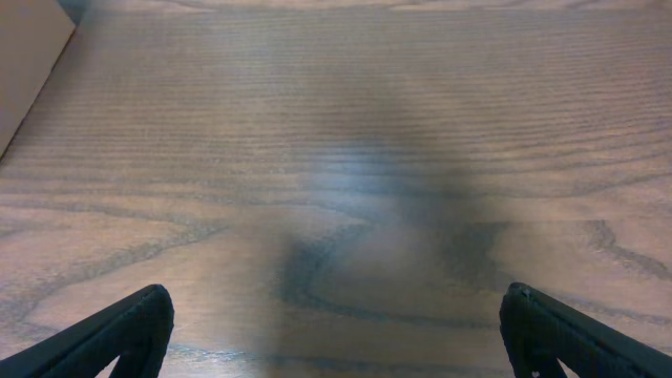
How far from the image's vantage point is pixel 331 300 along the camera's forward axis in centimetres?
17.1

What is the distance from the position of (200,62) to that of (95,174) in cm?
10.2

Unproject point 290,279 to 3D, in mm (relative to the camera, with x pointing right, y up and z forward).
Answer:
(-22, -48, 176)

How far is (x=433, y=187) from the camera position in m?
0.199

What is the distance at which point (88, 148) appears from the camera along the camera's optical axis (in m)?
0.210

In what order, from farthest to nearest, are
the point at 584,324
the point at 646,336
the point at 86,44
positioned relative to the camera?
the point at 86,44 > the point at 646,336 > the point at 584,324

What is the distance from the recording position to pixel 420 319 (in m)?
0.168

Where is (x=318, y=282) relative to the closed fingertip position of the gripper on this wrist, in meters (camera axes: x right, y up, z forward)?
(-0.007, -0.014, 0.080)

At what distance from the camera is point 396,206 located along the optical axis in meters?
0.194

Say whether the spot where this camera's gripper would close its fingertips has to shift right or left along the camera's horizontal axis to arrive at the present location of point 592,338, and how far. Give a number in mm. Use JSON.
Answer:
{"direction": "right", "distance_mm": 49}

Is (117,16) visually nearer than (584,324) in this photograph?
No

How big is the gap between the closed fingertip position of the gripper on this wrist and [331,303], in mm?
79

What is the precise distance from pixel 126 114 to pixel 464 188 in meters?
0.218

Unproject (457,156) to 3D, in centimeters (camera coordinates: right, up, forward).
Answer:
(7.6, 1.9, 20.8)

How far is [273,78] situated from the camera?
23.5cm

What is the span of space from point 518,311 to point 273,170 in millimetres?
149

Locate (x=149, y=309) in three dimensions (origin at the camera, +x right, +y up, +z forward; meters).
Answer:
(-0.046, -0.031, 0.085)

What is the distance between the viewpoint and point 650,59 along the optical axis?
0.245 meters

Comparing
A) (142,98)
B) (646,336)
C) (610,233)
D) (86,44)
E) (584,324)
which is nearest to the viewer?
(584,324)

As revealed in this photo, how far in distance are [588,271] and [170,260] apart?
0.725ft

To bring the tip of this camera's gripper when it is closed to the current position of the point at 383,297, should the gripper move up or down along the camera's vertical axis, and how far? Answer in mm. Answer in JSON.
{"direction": "down", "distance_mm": 21}

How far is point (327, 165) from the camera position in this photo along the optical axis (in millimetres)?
205

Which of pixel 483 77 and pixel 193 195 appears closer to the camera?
pixel 193 195

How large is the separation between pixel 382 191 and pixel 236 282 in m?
0.094

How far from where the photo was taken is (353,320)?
16.7cm

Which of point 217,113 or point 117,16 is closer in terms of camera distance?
point 217,113

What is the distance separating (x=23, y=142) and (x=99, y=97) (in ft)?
0.168
